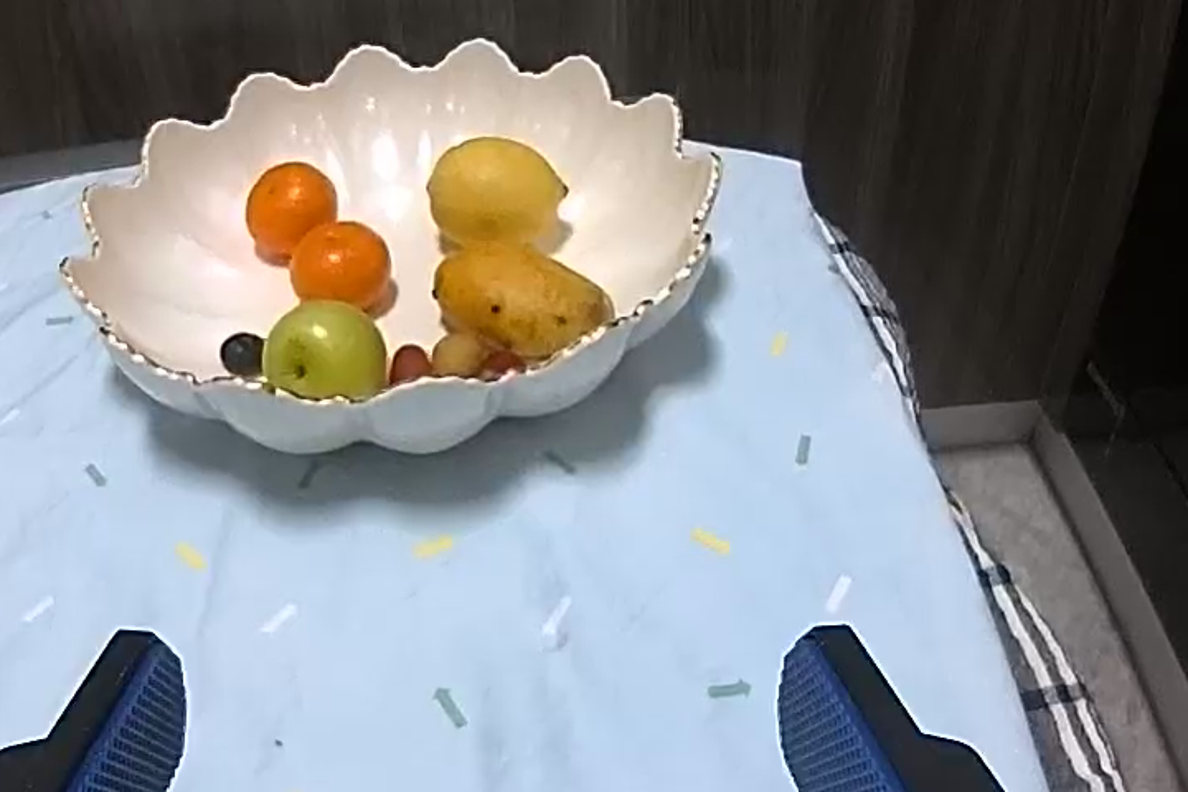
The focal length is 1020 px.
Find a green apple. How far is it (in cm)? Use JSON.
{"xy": [324, 348], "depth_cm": 38.3}
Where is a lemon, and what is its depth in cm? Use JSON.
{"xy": [497, 190], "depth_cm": 45.7}
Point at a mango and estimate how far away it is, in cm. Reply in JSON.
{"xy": [518, 297], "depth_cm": 41.1}
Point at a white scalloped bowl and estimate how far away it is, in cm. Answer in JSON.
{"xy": [202, 208], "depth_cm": 50.0}
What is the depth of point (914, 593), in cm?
31.6
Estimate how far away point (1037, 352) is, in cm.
88.9
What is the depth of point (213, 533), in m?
0.377
